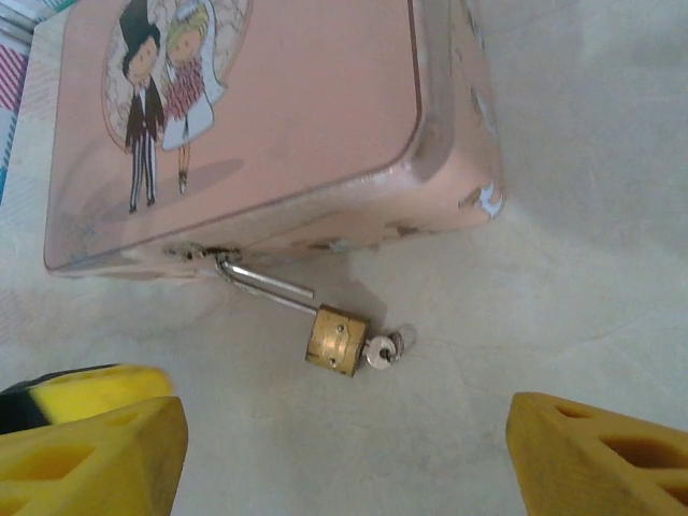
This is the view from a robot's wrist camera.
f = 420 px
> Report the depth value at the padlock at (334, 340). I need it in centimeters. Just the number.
20.7
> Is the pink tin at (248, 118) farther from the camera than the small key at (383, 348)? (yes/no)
No
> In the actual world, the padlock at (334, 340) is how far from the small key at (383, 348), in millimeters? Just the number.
24
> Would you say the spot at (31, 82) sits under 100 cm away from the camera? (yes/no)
Yes
